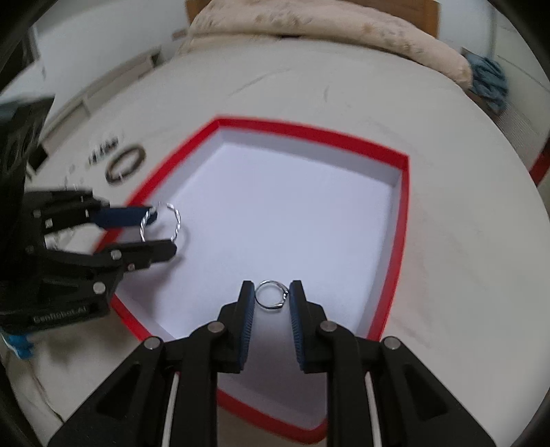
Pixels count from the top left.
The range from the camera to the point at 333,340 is 2.7 inches.
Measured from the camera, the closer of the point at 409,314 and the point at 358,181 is the point at 409,314.
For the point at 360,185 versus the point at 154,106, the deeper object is the point at 154,106.
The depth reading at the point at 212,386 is 1.9 inches.
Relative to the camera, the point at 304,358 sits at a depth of 2.6 inches.
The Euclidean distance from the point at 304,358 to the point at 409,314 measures 4.0 inches.
